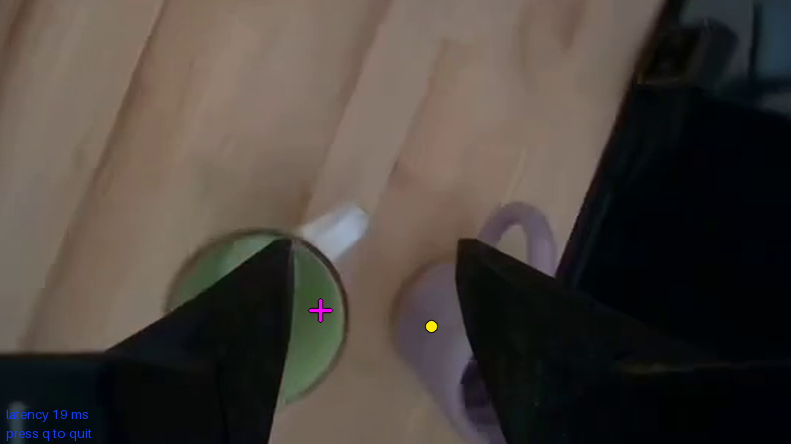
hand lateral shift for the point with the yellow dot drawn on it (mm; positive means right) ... 45
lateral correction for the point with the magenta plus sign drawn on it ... left
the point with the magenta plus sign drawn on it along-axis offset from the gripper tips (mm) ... 103
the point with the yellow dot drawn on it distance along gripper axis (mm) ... 142
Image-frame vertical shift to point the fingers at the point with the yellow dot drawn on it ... down
